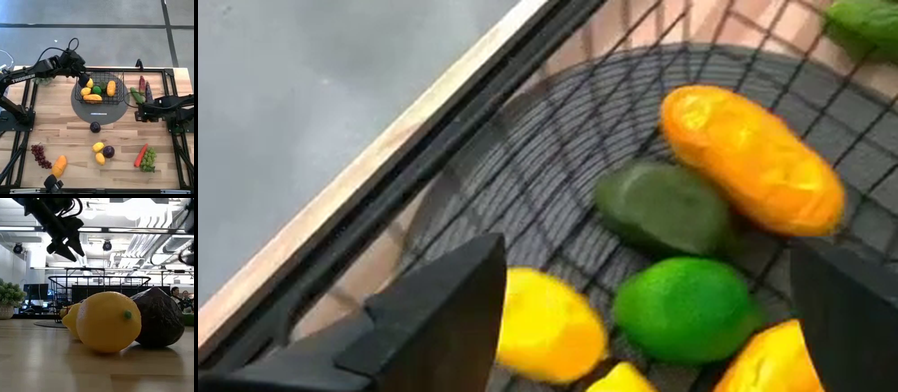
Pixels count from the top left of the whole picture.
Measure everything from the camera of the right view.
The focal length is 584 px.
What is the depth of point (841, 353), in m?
0.089
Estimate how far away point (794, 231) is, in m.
0.300
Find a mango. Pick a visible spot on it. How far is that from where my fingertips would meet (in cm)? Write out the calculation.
Where the fingertips would meet: at (662, 264), depth ≈ 11.0 cm
Mango: at (751, 159), depth ≈ 30.0 cm
Ahead = object depth - fingertip depth = 30.0 - 11.0 = 19.0 cm
Right of the fingertips ≈ 6.4 cm
Down from the fingertips ≈ -2.1 cm
Straight-line distance = sqrt(ahead^2 + right^2 + down^2) = sqrt(19.0^2 + 6.4^2 + (-2.1)^2) = 20.2 cm
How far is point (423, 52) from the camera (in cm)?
142.4
